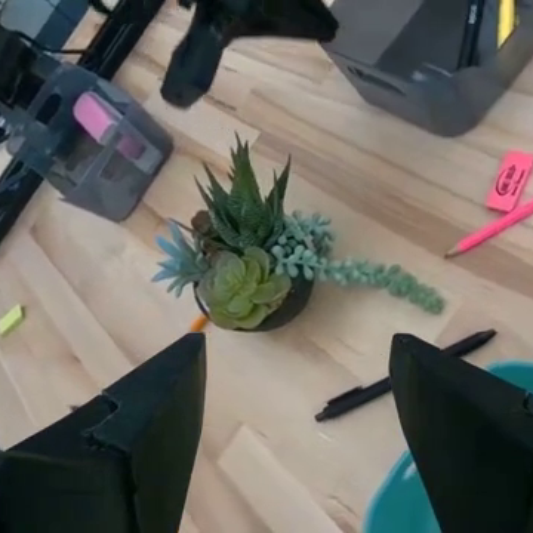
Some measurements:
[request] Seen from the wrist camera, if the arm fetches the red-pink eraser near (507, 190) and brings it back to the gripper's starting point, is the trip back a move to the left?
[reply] yes
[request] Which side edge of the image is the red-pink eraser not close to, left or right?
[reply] left
